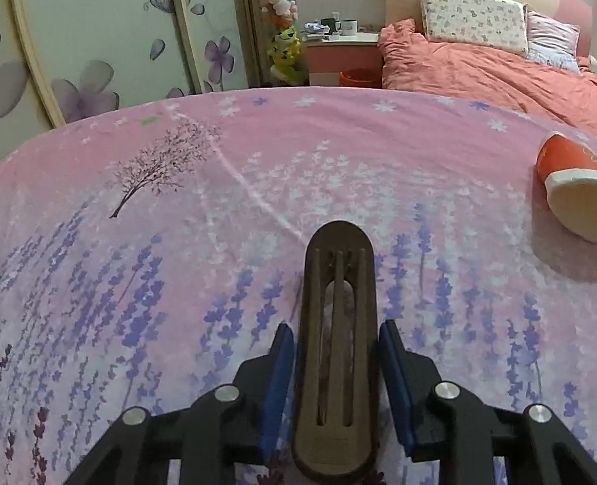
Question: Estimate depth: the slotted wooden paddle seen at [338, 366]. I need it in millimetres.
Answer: 100 millimetres, roughly.

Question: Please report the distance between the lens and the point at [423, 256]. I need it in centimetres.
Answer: Estimated at 15.1 centimetres.

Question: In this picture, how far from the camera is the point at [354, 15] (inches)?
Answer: Roughly 63.9 inches.

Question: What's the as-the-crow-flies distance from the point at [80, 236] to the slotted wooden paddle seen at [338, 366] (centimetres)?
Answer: My estimate is 21.6 centimetres.

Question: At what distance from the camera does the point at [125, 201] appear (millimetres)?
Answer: Close to 220 millimetres.

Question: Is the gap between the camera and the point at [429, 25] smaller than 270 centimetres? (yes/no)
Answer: Yes

